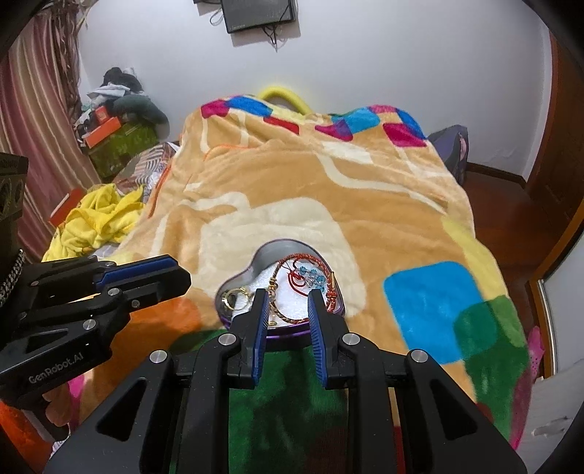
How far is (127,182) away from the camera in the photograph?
2.895 feet

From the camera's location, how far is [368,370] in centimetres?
6.1

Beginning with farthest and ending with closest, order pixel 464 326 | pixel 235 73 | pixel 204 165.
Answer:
pixel 235 73 > pixel 204 165 > pixel 464 326

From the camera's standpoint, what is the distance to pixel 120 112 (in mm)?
1073

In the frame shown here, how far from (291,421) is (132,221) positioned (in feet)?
1.881

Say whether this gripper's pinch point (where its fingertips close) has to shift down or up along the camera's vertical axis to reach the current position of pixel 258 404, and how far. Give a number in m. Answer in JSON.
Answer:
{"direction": "down", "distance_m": 0.085}

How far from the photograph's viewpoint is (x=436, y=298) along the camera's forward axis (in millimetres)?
166

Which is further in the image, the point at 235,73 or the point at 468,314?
the point at 235,73

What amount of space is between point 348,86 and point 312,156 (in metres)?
1.147

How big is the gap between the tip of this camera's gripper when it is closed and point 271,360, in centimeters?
6.6

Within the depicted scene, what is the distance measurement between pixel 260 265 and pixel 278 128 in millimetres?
443

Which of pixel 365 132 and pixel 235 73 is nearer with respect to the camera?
pixel 365 132

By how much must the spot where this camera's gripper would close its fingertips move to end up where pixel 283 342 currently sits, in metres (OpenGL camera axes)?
(-0.002, -0.038, -0.025)

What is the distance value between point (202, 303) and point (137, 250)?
15.2 cm

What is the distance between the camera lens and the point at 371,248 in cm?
22.0

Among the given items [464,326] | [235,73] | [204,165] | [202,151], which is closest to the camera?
[464,326]

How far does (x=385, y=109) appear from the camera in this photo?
0.570m

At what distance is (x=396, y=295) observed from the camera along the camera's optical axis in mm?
179

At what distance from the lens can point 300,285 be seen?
184 millimetres

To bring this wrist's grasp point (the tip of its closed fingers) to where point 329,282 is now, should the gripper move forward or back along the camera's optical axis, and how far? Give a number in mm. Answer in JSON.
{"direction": "forward", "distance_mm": 38}

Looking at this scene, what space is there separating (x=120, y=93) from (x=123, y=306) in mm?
1852

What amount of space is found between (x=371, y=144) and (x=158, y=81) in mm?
1614

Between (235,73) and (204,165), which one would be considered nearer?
(204,165)

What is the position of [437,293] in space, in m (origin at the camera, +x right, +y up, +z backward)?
(0.141, -0.048, -0.169)

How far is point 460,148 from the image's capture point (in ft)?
2.998

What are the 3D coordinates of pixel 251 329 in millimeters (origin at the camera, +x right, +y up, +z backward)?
(-13, -36, -86)

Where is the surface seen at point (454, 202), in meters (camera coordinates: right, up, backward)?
(0.356, 0.080, -0.368)
